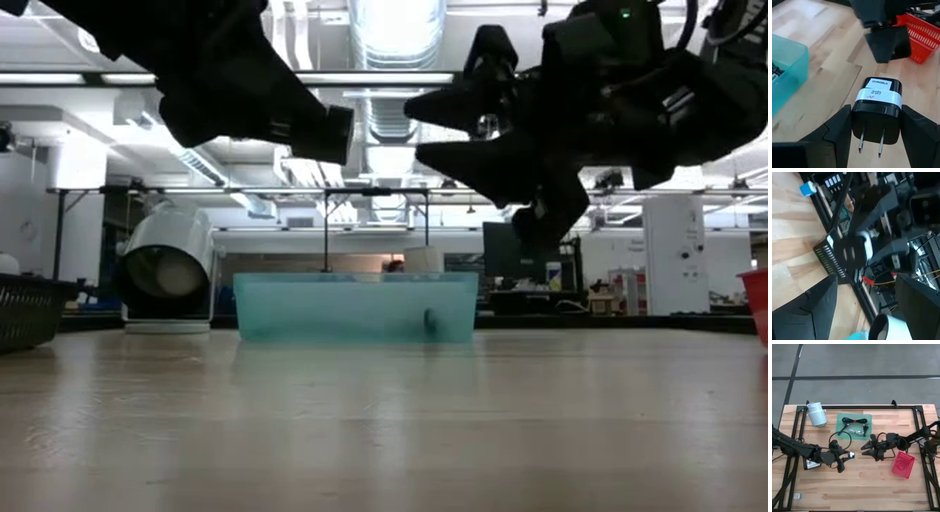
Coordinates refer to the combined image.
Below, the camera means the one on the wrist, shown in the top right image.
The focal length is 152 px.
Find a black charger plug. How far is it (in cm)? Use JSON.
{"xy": [877, 112], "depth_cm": 9.0}
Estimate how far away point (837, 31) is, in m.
0.47
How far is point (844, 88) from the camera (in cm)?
34.3
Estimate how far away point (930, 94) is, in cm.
36.0
